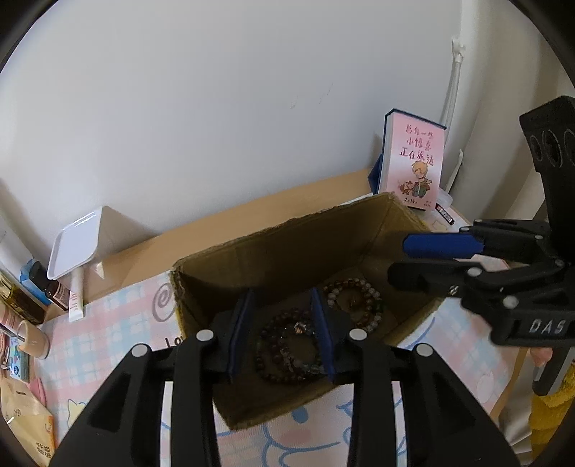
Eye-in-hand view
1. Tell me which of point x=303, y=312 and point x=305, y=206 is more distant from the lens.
point x=305, y=206
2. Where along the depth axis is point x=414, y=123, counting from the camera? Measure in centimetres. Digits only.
26.7
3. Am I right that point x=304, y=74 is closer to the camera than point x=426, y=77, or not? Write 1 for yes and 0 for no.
1
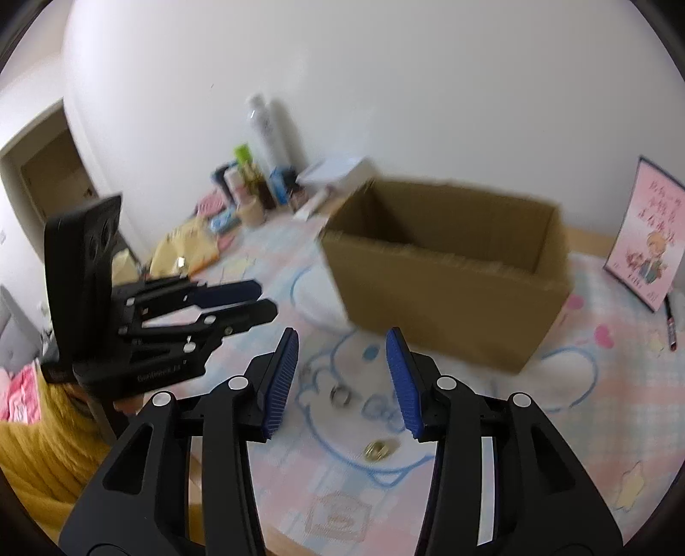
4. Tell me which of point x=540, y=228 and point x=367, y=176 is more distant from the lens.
point x=367, y=176
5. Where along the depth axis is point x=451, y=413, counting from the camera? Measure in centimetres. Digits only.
6.3
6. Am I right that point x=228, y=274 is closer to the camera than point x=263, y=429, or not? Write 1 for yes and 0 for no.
0
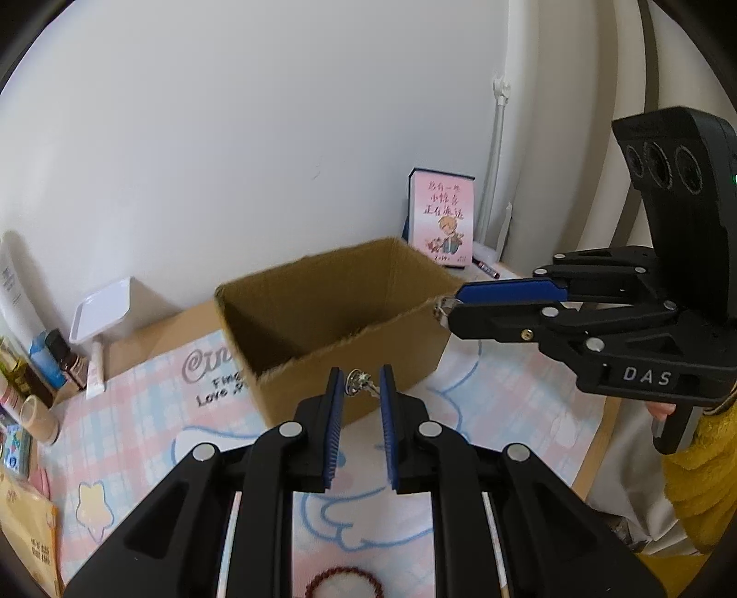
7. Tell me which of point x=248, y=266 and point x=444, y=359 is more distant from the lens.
point x=248, y=266
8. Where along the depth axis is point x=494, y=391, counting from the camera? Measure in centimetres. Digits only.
27.7
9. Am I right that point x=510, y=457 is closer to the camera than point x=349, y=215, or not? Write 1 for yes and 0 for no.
1
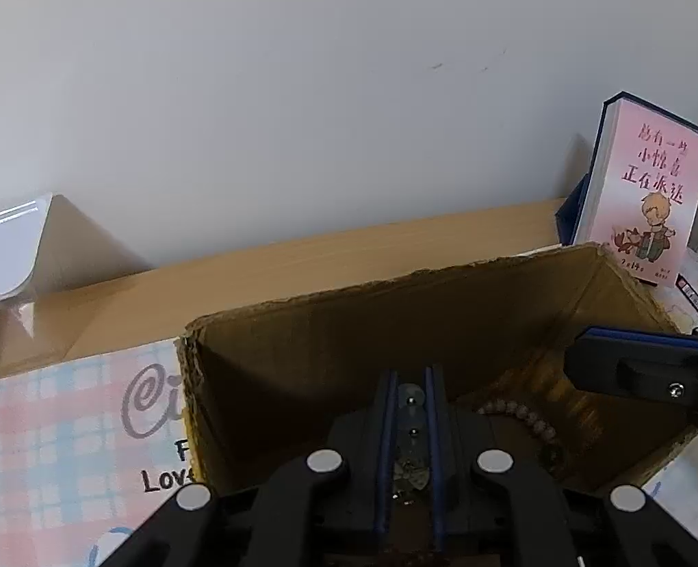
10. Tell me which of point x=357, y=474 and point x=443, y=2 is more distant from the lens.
point x=443, y=2
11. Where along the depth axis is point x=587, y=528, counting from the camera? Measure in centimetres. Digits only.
5.8
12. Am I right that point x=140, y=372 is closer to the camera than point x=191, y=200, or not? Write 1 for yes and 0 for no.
1
